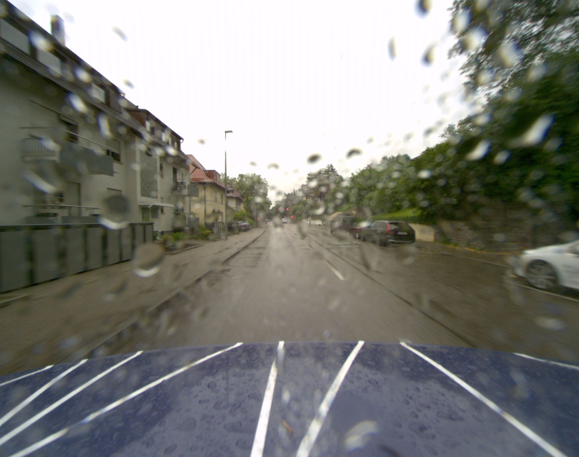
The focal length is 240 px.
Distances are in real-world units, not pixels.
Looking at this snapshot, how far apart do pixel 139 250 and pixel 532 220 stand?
16330 mm

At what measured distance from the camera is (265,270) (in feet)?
26.2

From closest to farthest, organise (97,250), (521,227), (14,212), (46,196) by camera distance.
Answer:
(97,250) → (14,212) → (46,196) → (521,227)

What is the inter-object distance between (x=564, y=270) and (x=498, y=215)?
29.1 ft

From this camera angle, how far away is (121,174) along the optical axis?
43.5 ft

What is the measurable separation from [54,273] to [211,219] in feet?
80.1

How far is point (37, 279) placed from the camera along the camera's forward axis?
17.0 ft

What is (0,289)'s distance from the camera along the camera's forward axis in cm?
450

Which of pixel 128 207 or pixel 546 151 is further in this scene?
pixel 128 207

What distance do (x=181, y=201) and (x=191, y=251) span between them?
11103 millimetres

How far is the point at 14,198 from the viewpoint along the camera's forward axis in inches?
315

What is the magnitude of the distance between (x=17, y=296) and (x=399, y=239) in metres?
14.3

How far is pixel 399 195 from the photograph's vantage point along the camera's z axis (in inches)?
574

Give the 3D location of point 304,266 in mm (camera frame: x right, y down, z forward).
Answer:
(584, 1513, 9435)

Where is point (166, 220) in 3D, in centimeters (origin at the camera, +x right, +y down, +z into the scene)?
(-979, -64, 1829)

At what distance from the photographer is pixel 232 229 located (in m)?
26.7

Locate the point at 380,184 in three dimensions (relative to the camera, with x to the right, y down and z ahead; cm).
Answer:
(1419, -687, 3745)

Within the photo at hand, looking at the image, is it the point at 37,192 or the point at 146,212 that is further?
the point at 146,212

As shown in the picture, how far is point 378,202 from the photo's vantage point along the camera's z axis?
2543 cm

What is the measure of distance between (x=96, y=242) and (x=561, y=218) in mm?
16382

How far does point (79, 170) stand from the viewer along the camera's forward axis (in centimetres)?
911

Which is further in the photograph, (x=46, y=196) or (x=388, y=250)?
(x=388, y=250)

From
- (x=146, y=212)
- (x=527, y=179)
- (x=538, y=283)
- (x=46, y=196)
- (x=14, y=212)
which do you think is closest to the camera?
(x=538, y=283)
